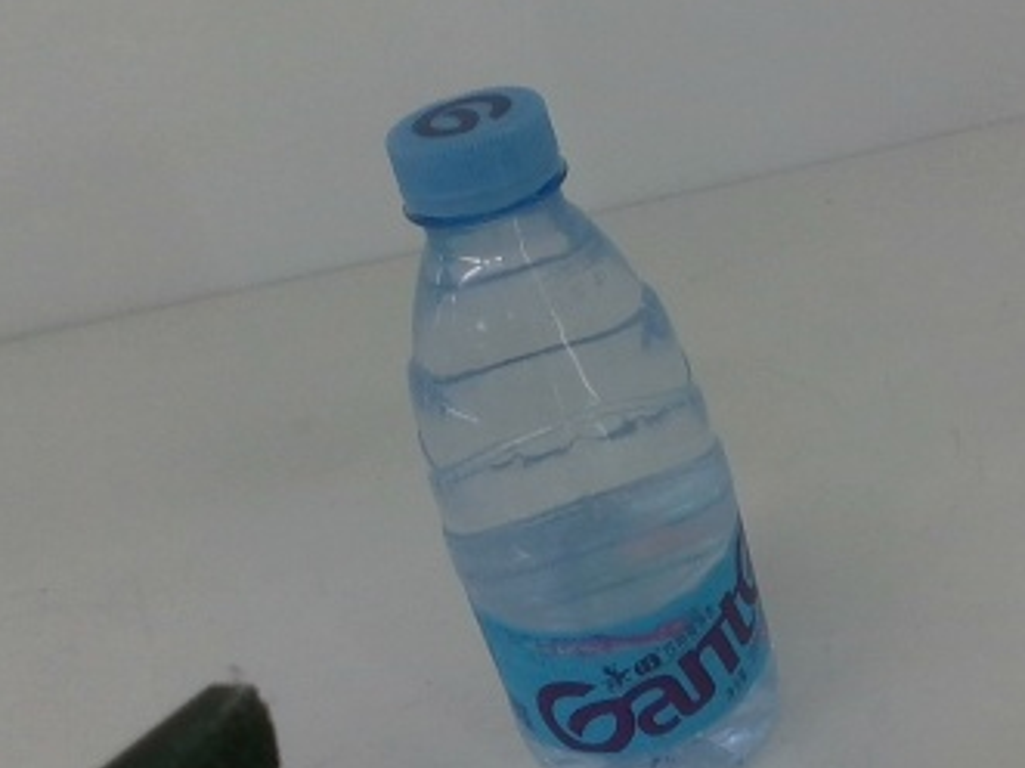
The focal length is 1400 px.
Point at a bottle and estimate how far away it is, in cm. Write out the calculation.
Position in the image: (583, 481)
Edge pixels: (430, 488), (707, 409)
Span in pixels = sqrt((707 - 430)^2 + (488 - 409)^2) = 288 px
Actual span ≈ 6.1 cm
Depth = focal length * actual span / span in pixels = 1400 * 6.1 / 288 = 29.7 cm
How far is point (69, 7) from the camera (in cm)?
59.0
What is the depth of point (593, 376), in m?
0.277
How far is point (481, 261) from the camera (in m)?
0.265
